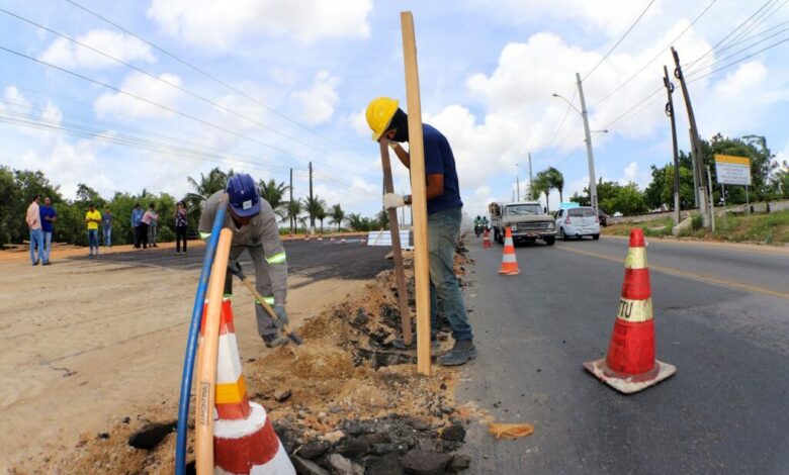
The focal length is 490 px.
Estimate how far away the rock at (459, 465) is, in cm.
222.9
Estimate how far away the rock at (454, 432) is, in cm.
248.6
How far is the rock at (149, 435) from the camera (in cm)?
256.8
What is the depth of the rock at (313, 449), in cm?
227.0
